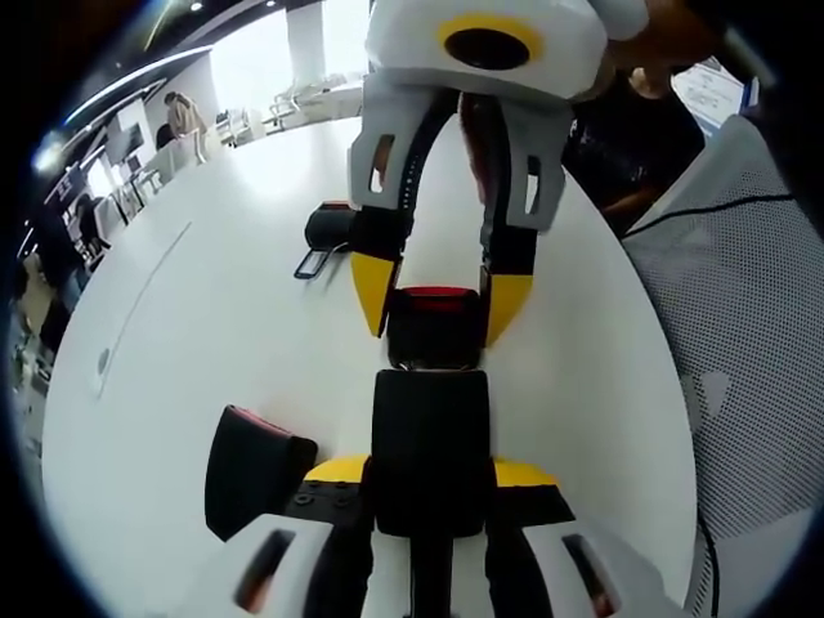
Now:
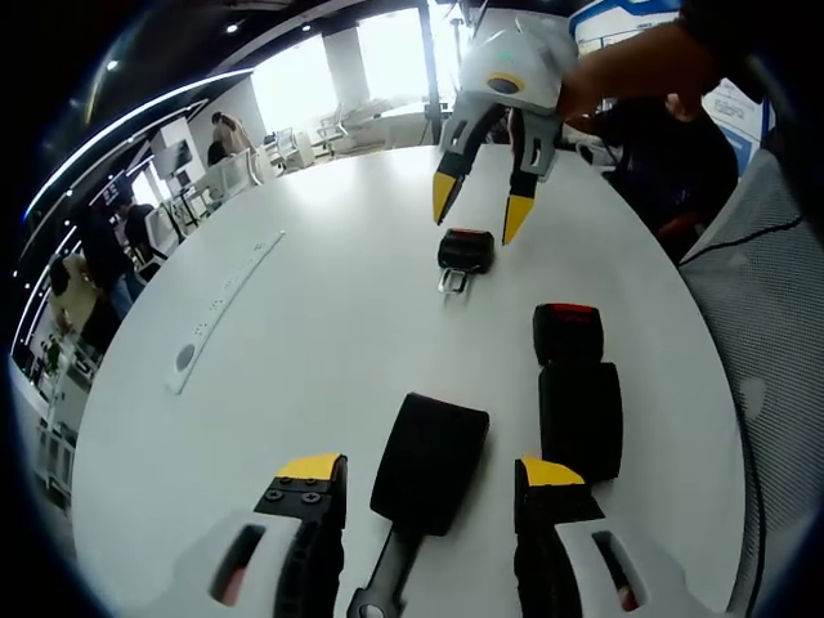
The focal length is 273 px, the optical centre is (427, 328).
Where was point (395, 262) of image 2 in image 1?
[275, 243]
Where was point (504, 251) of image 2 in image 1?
hidden
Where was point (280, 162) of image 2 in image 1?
[230, 141]
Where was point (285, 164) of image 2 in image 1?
[235, 142]
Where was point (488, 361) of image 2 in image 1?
[341, 357]
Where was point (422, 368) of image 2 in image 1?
[273, 366]
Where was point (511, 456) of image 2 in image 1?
hidden
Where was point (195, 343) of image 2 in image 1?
[110, 345]
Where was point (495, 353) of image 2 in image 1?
[351, 347]
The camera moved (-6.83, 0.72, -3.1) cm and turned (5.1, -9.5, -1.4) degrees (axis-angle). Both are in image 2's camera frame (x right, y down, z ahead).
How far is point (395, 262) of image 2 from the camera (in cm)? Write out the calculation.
Same point in image 1: (275, 243)
Lens distortion: too large to triangulate
Estimated depth: about 27.4 cm
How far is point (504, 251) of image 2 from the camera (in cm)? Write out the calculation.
Same point in image 1: hidden, so can't triangulate
Estimated depth: about 26.4 cm
